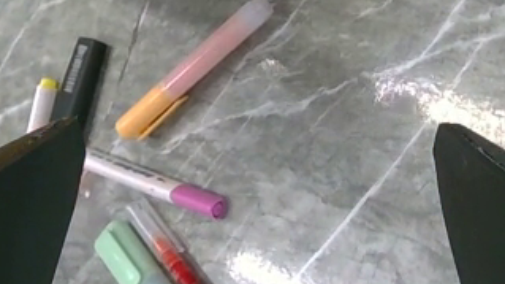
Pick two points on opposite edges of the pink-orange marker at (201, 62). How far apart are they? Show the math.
Actual size: about 11.8 cm
Endpoints: (122, 137), (267, 1)
Size in pixels = sqrt((267 - 122)^2 + (137 - 1)^2) = 199 px
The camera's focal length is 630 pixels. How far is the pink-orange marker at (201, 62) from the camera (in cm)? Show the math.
Distance = focal length * actual size / size in pixels = 630 * 11.8 / 199 = 37.4 cm
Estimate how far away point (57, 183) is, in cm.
13.6
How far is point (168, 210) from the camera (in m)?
0.36
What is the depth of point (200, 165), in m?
0.36
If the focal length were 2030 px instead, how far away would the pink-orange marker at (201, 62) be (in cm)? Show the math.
Distance = focal length * actual size / size in pixels = 2030 * 11.8 / 199 = 120.4 cm
